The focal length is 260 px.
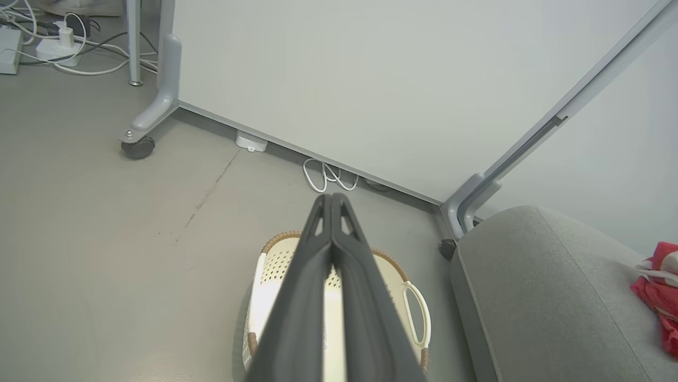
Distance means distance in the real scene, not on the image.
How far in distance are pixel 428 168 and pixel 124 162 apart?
0.825m

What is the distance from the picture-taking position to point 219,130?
31.40 inches

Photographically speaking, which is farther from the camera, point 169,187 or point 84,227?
point 169,187

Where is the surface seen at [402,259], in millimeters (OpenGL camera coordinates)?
(185, -224, -761)

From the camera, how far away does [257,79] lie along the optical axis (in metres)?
0.660

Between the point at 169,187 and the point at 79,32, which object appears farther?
the point at 79,32

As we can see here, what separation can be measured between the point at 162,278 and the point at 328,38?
0.604 metres

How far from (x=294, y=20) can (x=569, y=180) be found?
3.203ft

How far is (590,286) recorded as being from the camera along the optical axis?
42.4 centimetres

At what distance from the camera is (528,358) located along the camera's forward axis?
0.433 meters

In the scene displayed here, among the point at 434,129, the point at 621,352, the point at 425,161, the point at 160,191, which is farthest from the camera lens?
the point at 425,161

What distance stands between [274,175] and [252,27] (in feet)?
1.250

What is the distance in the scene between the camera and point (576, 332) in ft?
1.291

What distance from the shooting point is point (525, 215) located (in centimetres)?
59.2

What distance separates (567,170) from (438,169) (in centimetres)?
41.9

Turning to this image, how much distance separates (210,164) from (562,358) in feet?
2.725

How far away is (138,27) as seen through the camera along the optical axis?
69.5cm

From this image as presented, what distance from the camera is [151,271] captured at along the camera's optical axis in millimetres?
460

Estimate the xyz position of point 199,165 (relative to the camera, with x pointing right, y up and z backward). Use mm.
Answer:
(-366, 45, -673)

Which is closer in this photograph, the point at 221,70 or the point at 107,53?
the point at 221,70

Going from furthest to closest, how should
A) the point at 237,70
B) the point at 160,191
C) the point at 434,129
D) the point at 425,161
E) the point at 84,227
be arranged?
the point at 425,161 → the point at 434,129 → the point at 237,70 → the point at 160,191 → the point at 84,227

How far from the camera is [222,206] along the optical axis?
2.030 feet

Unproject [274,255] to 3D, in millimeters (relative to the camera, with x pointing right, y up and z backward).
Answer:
(-117, -130, -465)
